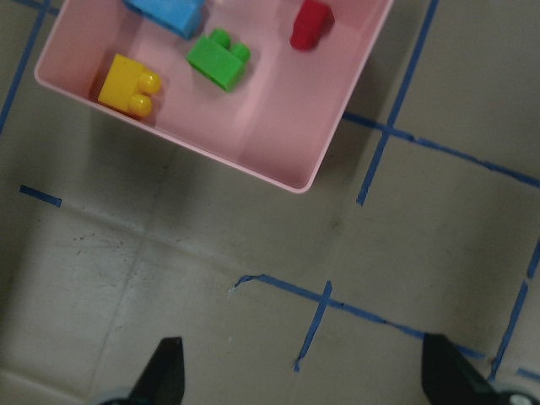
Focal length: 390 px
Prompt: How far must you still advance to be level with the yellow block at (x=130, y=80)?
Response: around 347 millimetres

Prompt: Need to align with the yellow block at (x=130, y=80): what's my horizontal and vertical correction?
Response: 188 millimetres to the left, 172 millimetres up

